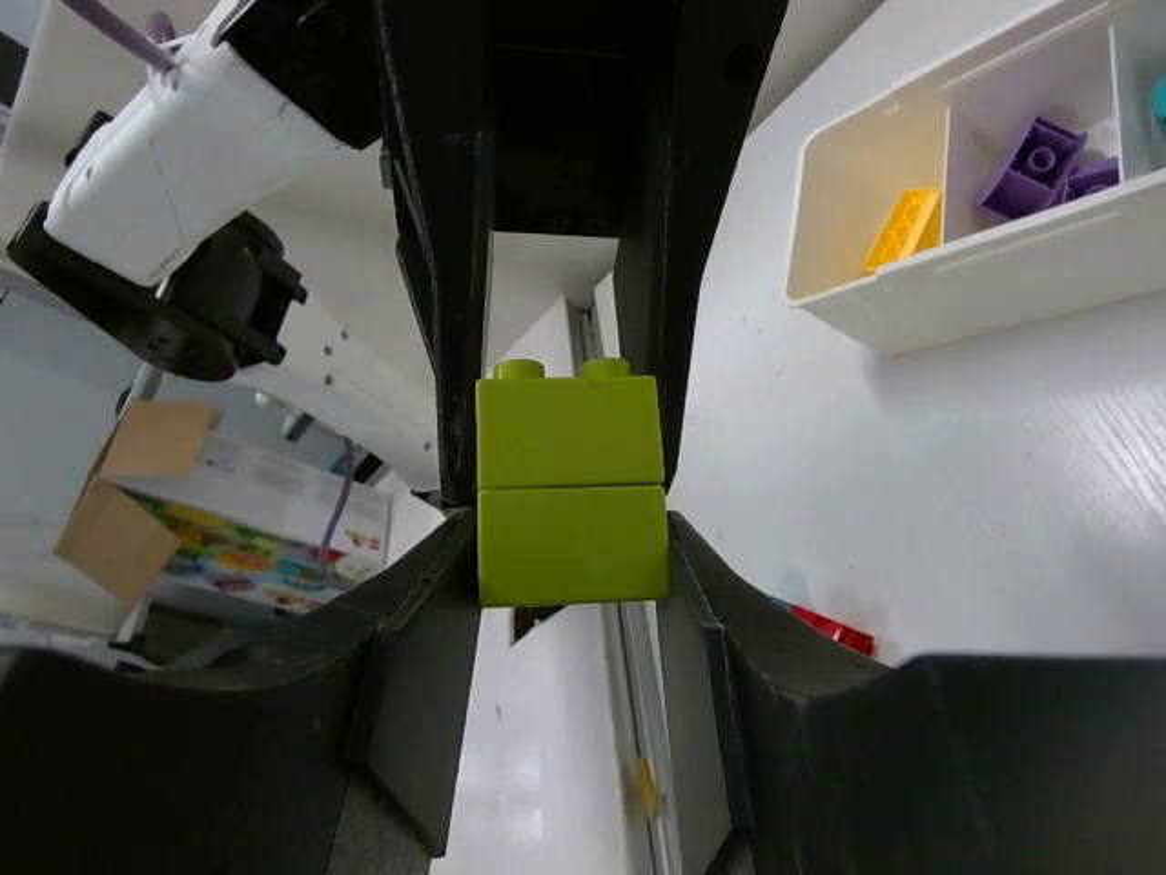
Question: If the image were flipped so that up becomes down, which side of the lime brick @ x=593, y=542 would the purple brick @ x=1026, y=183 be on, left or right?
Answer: right

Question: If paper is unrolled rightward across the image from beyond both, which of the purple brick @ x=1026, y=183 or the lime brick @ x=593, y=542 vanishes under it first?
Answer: the lime brick

